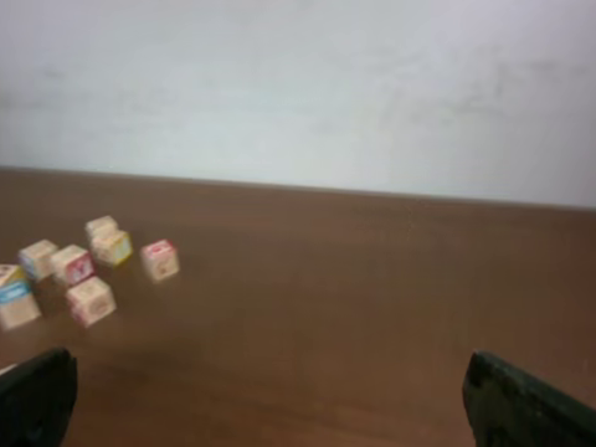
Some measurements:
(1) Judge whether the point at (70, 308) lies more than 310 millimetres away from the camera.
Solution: Yes
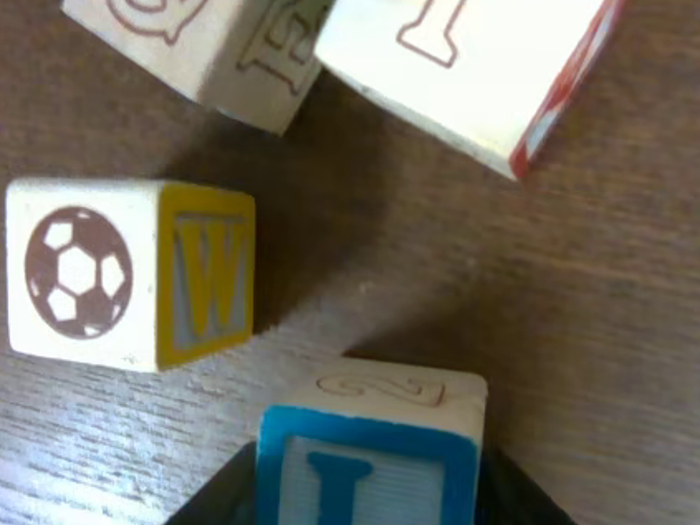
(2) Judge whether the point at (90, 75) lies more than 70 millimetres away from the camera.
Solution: Yes
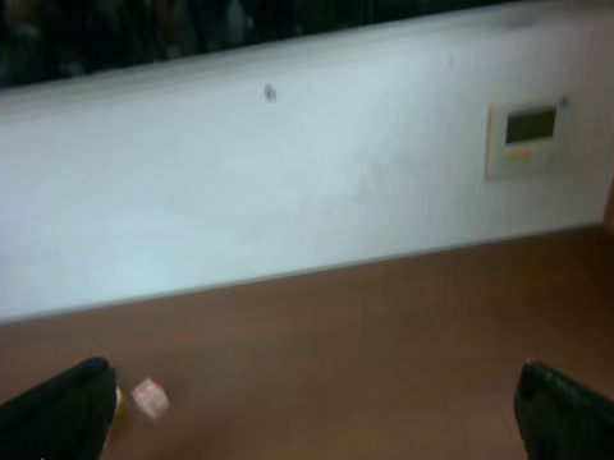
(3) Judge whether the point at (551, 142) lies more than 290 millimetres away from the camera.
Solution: Yes
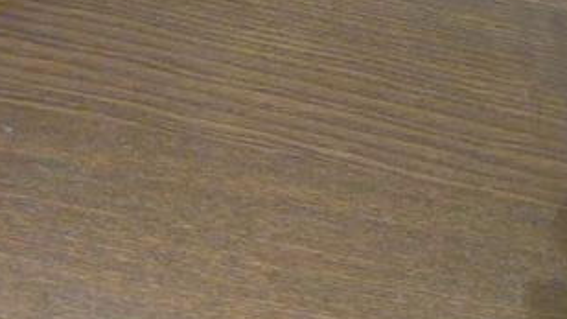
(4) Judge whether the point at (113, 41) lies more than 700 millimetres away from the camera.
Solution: No
